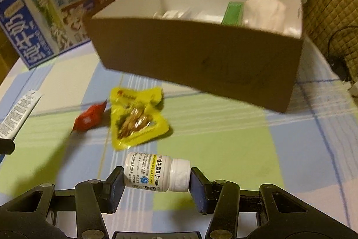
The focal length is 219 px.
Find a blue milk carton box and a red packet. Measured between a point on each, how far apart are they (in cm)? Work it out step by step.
Blue milk carton box: pixel (49, 10), depth ≈ 42.9 cm
Red packet: pixel (88, 117), depth ≈ 31.7 cm
Gap in the image plane ≈ 29.8 cm
Depth gap = 42.9 - 31.7 = 11.2 cm
Distance = √(gap in the image plane² + depth gap²) = √(29.8² + 11.2²) = 31.8 cm
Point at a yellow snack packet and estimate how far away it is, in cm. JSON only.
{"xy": [137, 117], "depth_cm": 30.1}
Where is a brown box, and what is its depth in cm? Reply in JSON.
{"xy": [200, 61], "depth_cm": 27.5}
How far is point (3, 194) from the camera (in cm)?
28.5
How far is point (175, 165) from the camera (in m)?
0.135
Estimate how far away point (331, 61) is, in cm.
60.6
